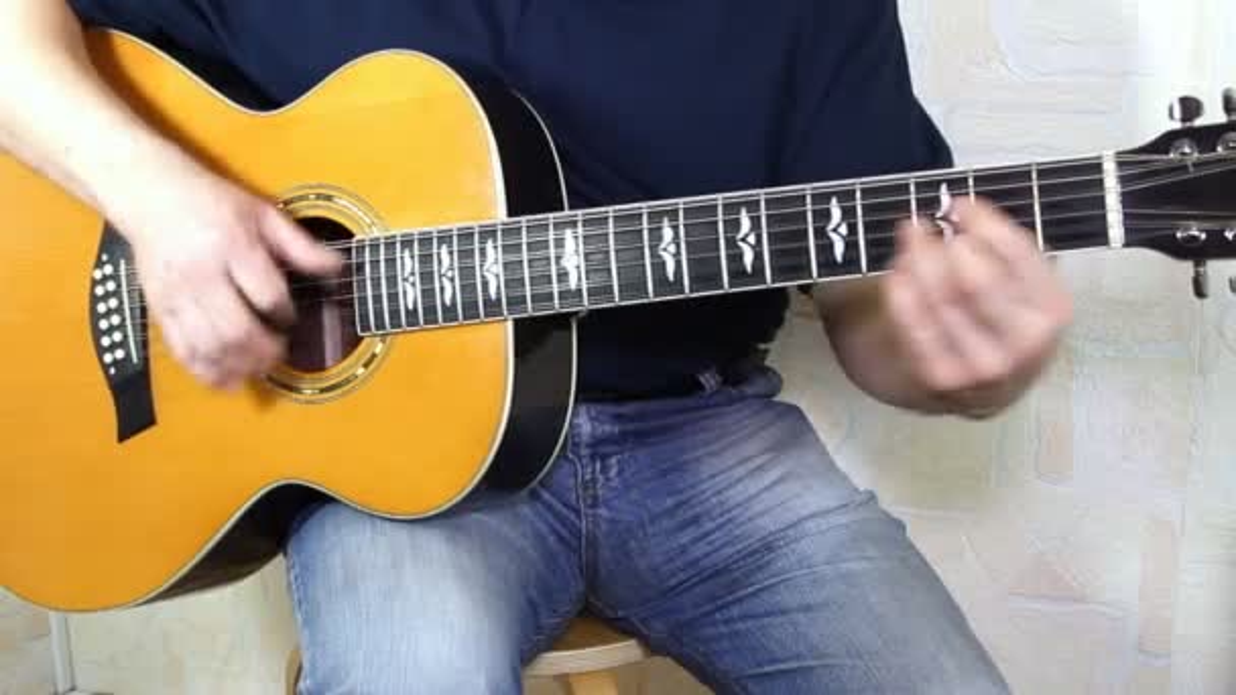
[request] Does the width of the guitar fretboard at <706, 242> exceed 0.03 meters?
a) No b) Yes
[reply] b
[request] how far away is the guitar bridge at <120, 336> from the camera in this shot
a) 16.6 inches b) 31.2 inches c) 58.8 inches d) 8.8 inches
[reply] c
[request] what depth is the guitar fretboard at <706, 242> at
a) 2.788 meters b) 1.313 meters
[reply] b
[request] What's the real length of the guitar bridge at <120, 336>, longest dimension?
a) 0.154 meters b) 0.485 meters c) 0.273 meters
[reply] a
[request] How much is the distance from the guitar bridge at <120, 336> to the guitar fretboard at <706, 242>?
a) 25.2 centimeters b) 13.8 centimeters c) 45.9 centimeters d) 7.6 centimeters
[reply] c
